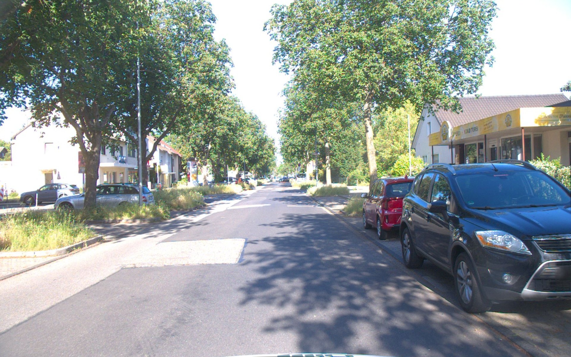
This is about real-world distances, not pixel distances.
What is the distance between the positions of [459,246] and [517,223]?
2.80ft

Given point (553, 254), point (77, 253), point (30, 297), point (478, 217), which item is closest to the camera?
point (553, 254)

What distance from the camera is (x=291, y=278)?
23.8ft

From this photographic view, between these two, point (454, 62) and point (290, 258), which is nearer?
point (290, 258)

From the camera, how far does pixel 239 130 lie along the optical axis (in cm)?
5669

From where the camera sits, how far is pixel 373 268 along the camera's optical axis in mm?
8167

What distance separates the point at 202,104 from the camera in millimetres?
26536

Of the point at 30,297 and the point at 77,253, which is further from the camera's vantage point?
the point at 77,253

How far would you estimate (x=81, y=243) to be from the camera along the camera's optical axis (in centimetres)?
1174

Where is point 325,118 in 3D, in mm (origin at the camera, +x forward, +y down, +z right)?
(35752, -4048, 2598)

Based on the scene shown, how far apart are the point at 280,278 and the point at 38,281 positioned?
156 inches

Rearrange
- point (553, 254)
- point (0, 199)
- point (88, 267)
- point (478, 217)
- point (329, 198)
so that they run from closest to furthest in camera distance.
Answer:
point (553, 254) < point (478, 217) < point (88, 267) < point (329, 198) < point (0, 199)

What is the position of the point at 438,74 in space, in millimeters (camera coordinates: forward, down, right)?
(18283, -3661, 5662)

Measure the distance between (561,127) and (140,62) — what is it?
1810 centimetres

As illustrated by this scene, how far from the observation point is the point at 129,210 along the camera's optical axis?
746 inches

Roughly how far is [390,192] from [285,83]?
26408 millimetres

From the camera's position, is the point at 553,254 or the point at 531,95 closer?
the point at 553,254

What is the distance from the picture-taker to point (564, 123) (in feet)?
61.9

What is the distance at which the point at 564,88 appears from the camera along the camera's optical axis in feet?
55.9

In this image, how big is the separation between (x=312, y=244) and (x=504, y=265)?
645 centimetres

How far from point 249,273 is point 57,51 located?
855 centimetres

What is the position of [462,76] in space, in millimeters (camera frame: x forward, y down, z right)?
(19347, -3790, 6958)

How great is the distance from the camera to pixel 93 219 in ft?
61.0
